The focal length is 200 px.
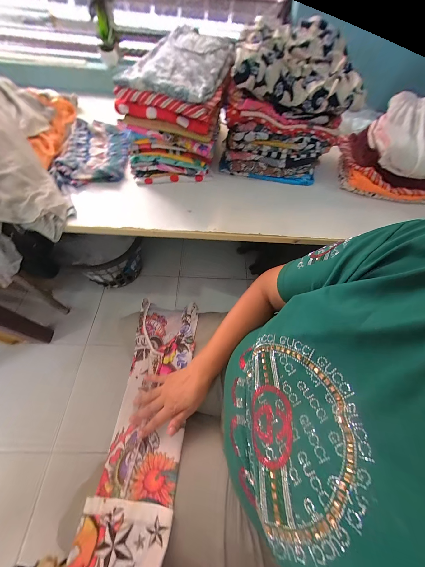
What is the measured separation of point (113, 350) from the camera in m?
0.97

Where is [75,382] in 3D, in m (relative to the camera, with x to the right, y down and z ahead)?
(-0.586, 0.424, 0.875)

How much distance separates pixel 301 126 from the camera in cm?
45.9

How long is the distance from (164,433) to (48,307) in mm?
932

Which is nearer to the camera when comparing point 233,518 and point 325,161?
point 233,518

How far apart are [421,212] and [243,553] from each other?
809 mm

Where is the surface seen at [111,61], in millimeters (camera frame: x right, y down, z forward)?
(-338, -740, 681)

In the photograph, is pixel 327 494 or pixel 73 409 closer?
pixel 327 494

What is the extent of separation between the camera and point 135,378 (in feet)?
1.50

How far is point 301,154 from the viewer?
500 millimetres

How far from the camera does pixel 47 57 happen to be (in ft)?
2.29

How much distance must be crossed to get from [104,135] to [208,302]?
33.95 inches

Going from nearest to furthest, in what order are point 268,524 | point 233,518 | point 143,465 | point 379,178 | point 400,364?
point 400,364 < point 268,524 < point 233,518 < point 143,465 < point 379,178

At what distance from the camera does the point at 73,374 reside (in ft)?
2.91

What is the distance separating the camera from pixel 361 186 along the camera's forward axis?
515 millimetres

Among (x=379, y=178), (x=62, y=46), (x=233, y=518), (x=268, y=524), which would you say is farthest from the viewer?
(x=62, y=46)

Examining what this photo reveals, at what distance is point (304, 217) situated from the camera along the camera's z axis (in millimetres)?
599

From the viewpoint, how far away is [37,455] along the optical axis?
757 mm

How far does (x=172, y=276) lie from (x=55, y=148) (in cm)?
75.3

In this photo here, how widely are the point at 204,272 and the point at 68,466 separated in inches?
38.35

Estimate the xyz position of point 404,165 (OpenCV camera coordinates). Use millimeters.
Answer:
(438, -269, 466)

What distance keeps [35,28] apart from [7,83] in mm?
494

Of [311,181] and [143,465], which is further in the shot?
[311,181]
